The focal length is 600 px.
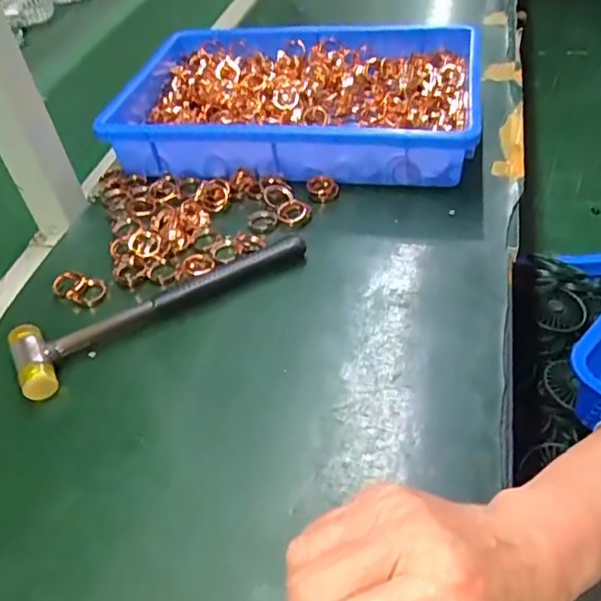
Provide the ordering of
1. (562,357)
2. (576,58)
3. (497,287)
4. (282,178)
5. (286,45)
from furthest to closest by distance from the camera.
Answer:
1. (576,58)
2. (562,357)
3. (286,45)
4. (282,178)
5. (497,287)

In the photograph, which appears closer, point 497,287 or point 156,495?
point 156,495

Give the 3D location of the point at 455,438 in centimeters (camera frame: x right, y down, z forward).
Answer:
(9.9, 8.8, 38.0)

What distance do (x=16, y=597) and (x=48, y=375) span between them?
0.145 m

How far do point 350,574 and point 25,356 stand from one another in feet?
1.049

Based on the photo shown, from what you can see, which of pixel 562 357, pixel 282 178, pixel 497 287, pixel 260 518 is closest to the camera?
pixel 260 518

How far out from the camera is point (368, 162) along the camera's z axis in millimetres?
547

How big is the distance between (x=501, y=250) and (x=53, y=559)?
1.287ft

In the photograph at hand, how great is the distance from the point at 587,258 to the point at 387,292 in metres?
0.613

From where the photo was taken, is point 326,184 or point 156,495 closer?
point 156,495

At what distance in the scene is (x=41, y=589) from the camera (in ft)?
1.129

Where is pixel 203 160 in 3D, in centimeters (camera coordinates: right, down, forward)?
(-9.4, -13.5, 57.8)

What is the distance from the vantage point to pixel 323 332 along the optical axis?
444mm

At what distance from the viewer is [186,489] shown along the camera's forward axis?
0.376 meters

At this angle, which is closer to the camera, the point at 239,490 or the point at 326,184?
the point at 239,490

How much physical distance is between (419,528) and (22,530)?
10.74 inches

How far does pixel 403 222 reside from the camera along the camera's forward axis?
529 mm

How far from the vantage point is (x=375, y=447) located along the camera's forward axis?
38.1 cm

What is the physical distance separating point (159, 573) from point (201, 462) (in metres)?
0.069

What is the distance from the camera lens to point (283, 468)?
379 millimetres

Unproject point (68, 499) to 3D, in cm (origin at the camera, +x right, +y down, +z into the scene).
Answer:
(-14.7, 12.6, 38.0)

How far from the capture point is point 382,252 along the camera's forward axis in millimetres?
505

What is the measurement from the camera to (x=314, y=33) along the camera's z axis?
668 mm
